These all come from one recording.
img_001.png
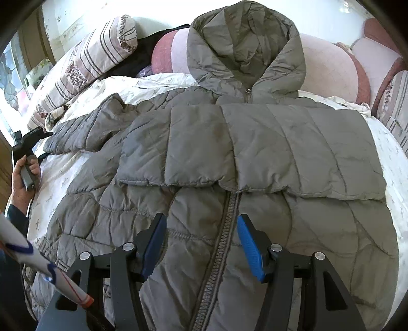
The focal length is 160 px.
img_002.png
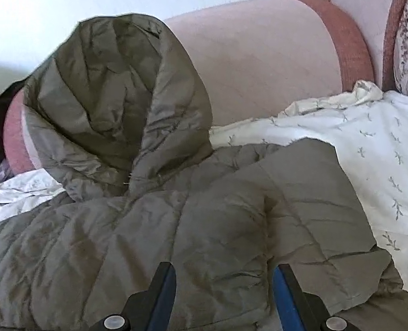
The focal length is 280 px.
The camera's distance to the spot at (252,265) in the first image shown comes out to 74 millimetres.
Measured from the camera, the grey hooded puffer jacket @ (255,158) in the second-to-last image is 155 millimetres away.
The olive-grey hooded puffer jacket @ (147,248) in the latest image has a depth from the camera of 224 millimetres.
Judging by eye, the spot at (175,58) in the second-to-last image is 380 millimetres from the camera.
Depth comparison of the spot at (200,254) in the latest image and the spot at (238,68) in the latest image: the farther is the spot at (238,68) in the latest image.
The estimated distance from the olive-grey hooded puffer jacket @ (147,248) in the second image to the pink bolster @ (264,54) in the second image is 392 millimetres.
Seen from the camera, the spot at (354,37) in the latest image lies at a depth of 468 millimetres.
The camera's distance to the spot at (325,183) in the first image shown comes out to 134 millimetres.
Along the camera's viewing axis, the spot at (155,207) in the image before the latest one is 157 millimetres out.
